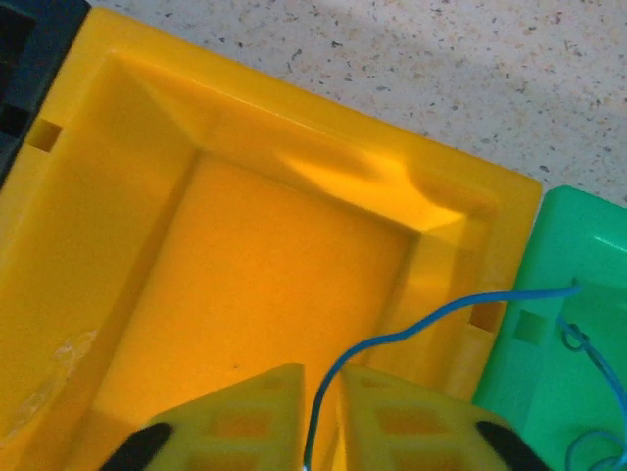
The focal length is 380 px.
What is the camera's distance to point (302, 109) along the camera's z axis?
3.65 inches

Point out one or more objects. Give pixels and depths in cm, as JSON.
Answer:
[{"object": "green bin", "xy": [578, 245], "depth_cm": 8.8}]

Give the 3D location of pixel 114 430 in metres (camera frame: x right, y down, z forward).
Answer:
(-0.082, 0.078, 0.155)

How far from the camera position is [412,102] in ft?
0.57

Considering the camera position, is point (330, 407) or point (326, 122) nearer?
point (326, 122)

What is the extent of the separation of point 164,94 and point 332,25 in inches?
4.14

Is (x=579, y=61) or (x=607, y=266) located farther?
(x=579, y=61)

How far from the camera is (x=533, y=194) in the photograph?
0.09 meters

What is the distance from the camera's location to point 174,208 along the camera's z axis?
161 millimetres

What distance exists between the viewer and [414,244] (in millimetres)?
158

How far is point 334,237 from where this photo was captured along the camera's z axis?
0.16 m

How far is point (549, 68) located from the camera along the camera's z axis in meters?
0.18

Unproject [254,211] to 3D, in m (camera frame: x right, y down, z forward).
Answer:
(-0.026, -0.012, 0.164)

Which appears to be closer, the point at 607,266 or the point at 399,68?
the point at 607,266

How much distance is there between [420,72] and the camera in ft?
0.57

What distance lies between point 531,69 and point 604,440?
164 millimetres

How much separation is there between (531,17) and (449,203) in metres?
0.14

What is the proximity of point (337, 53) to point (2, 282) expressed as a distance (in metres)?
0.15
